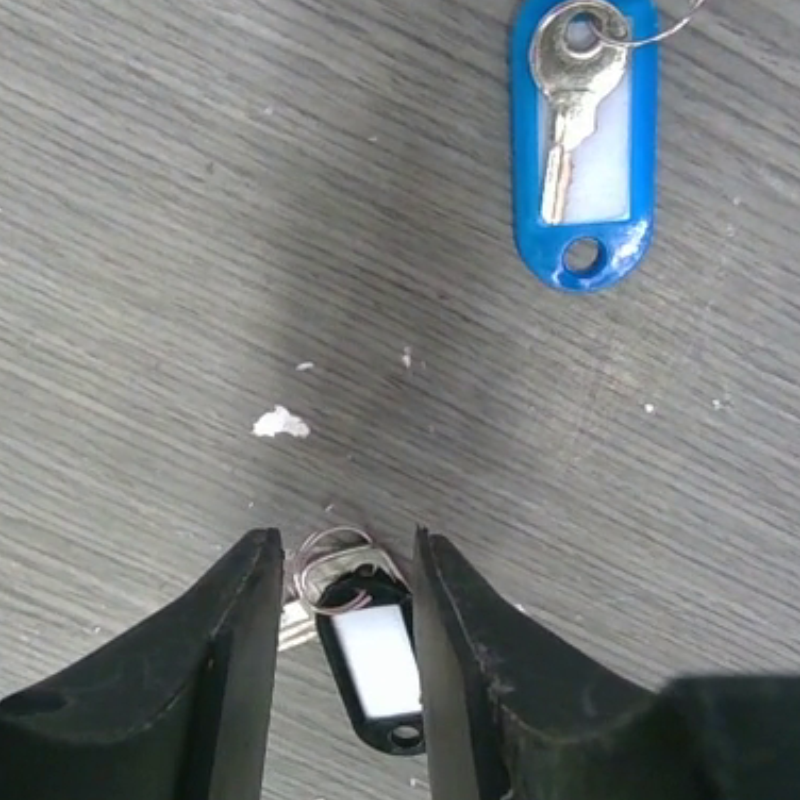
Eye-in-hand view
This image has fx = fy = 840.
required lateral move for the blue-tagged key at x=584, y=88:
right
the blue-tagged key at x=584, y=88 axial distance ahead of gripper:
1.7 inches
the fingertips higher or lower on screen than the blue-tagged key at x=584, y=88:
lower
